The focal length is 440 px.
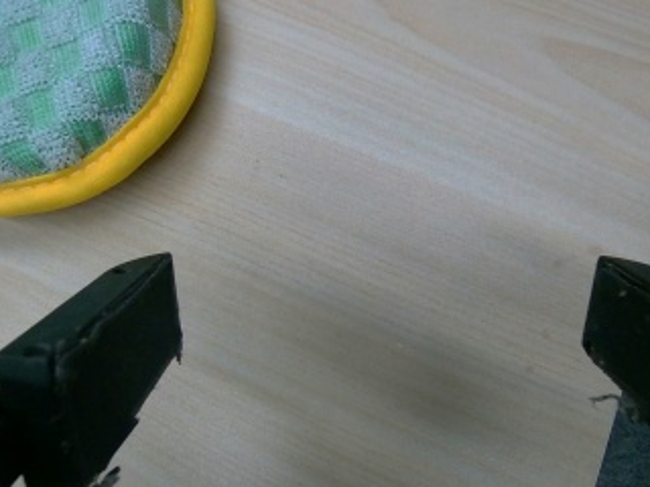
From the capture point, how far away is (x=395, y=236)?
144mm

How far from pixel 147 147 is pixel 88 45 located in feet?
0.10

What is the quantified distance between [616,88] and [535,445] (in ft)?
0.41

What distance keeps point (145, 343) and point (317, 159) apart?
0.298 ft

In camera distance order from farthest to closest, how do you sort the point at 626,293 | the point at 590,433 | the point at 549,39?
1. the point at 549,39
2. the point at 590,433
3. the point at 626,293

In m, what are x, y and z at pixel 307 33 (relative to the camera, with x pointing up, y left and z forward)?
(0.077, 0.006, 0.161)

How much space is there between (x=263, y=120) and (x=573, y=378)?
131 millimetres

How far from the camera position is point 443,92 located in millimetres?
153

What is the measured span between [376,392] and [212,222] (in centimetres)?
7.6

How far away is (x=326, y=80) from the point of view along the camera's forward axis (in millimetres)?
157

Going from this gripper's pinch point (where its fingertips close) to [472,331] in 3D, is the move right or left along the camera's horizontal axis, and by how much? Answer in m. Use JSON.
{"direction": "right", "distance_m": 0.033}

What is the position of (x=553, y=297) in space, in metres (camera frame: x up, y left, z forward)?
(-0.017, -0.073, 0.137)

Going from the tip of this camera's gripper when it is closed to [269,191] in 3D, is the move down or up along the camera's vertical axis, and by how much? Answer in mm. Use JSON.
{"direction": "up", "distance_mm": 24}

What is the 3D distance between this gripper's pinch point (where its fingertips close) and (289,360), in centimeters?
4.6

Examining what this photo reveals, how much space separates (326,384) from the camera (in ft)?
0.44

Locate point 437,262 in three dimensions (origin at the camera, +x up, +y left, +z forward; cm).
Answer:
(-0.6, -3.6, 14.1)

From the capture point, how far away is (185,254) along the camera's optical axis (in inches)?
5.74

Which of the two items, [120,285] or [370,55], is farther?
[370,55]

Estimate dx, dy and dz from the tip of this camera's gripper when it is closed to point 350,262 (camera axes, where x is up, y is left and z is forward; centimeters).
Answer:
(0.0, 0.5, 3.1)

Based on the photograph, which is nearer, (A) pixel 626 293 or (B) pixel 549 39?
(A) pixel 626 293

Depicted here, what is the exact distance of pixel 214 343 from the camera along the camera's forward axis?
139 mm

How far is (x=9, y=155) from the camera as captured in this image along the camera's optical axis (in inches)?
4.98

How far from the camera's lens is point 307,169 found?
0.15 m

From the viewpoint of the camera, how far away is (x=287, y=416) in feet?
0.44

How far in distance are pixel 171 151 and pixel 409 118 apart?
0.271 ft

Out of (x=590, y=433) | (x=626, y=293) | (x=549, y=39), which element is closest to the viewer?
(x=626, y=293)
